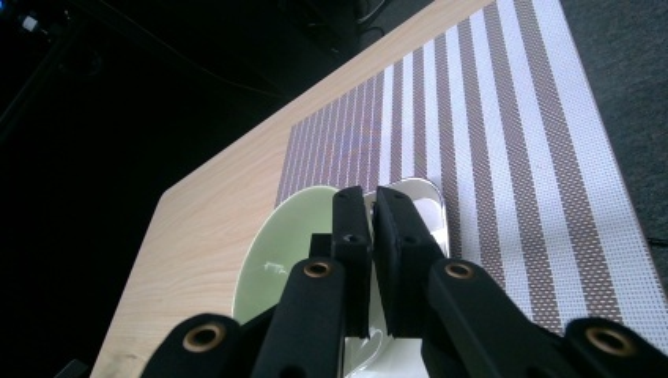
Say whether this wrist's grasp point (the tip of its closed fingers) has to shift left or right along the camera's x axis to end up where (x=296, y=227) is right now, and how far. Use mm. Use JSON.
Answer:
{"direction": "left", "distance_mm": 35}

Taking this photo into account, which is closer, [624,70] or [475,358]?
[475,358]

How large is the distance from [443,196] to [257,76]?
153.4 centimetres

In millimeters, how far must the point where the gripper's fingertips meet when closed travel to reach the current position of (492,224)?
124

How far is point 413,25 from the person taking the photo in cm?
34.7

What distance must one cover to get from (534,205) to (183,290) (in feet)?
1.499

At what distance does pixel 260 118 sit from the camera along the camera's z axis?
5.747 ft

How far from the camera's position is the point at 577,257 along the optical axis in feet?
0.539

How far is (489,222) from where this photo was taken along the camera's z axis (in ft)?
0.666

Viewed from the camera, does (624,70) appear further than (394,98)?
Yes

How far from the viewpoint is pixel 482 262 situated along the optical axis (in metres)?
0.196

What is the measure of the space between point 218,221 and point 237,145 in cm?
14.2

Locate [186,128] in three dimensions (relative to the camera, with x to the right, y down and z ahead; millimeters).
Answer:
(-661, -272, 1539)

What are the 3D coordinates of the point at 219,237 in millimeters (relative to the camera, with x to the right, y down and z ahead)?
(-155, 66, 468)

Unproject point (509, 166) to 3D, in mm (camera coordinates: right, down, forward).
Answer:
(108, -14, 209)

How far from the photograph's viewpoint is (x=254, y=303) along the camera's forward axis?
24.0cm

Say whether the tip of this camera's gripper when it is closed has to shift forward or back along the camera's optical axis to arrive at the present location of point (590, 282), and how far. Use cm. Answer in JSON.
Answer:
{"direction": "forward", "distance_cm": 4.4}

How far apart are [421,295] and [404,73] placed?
0.287m

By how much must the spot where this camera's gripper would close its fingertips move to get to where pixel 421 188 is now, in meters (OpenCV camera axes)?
(0.051, -0.007, 0.123)

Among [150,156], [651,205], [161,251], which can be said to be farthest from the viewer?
[150,156]

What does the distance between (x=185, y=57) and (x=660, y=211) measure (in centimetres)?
164.1

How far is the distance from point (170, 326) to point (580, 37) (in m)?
1.181

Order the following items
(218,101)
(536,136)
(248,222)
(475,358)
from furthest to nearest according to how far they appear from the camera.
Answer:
(218,101)
(248,222)
(536,136)
(475,358)

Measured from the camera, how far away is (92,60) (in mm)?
1306

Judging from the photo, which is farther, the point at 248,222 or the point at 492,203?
the point at 248,222

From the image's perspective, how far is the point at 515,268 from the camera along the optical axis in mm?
182

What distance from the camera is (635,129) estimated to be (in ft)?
2.459
